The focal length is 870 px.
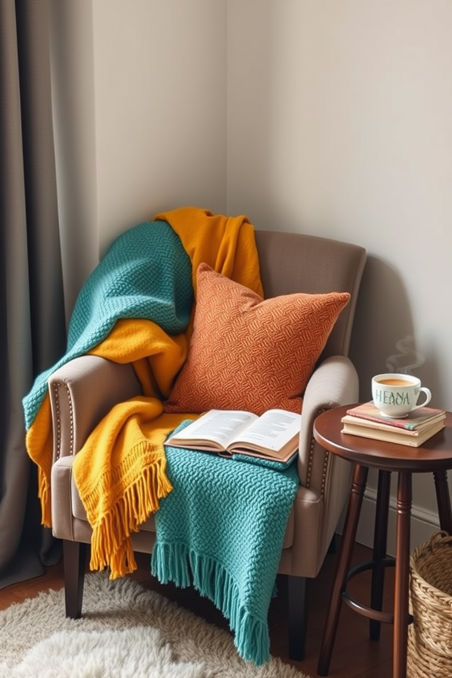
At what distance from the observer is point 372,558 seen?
91.4 inches

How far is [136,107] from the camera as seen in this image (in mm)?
2650

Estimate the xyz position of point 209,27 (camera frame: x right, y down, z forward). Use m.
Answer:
(-0.05, -1.00, 2.81)

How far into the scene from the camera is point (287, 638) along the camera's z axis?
212cm

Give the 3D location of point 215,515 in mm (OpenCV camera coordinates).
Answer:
(-25, 397, 1945)

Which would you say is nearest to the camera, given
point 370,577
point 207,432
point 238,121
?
point 207,432

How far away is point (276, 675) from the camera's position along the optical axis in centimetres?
193

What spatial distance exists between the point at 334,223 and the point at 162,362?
2.28 feet

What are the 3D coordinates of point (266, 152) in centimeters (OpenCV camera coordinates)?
(13, -60, 281)

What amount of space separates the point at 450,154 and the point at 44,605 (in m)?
1.57

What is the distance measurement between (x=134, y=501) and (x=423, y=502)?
92cm

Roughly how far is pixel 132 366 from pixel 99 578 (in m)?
0.59

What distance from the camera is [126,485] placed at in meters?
1.99

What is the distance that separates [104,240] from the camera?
104 inches

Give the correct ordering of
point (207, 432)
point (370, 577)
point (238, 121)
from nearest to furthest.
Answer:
point (207, 432)
point (370, 577)
point (238, 121)

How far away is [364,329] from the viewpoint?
257 cm

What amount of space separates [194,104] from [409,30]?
788 millimetres

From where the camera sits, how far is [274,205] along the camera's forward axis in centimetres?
282

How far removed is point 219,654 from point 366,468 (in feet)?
1.91

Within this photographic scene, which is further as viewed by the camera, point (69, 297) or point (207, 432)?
point (69, 297)

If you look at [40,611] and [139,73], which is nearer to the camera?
[40,611]

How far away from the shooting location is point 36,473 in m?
2.60

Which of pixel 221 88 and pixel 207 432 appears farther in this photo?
pixel 221 88
